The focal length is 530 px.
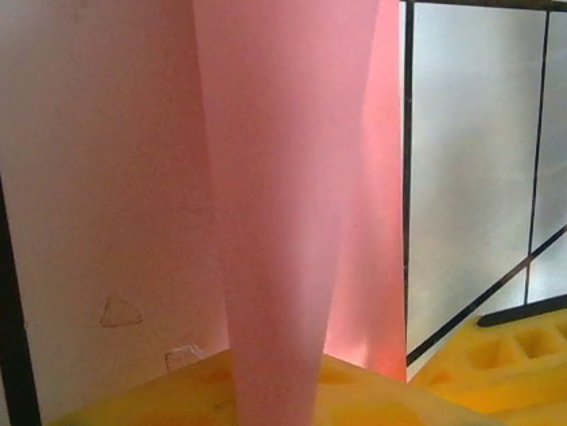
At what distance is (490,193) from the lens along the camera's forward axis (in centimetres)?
18.3

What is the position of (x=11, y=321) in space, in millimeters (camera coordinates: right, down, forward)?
(-36, 14, 70)

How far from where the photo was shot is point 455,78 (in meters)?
0.150

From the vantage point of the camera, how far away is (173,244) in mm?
87

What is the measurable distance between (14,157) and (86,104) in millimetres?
12

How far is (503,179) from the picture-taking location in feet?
0.620

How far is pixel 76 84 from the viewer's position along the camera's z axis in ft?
0.229

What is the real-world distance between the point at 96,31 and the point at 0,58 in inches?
0.53

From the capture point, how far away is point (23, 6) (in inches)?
2.47

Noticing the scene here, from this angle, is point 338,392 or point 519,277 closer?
point 338,392

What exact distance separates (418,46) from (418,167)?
0.031 m

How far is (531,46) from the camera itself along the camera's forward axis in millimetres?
189

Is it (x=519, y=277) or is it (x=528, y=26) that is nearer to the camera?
(x=528, y=26)

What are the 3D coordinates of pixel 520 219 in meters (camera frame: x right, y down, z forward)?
(0.091, 0.002, 0.209)

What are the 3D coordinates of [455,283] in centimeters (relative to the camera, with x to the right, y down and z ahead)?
(5.5, 2.2, 17.3)

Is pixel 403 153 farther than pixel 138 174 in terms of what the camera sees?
Yes

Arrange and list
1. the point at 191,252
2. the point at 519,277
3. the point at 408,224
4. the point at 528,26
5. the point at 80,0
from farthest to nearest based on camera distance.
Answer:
the point at 519,277
the point at 528,26
the point at 408,224
the point at 191,252
the point at 80,0

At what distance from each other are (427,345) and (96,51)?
13.2 centimetres

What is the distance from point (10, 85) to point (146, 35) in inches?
0.83

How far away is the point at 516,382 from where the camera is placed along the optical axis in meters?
0.129

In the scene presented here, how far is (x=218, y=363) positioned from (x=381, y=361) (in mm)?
65

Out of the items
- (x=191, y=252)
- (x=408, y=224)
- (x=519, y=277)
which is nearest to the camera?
(x=191, y=252)

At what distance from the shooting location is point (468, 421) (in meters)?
0.069
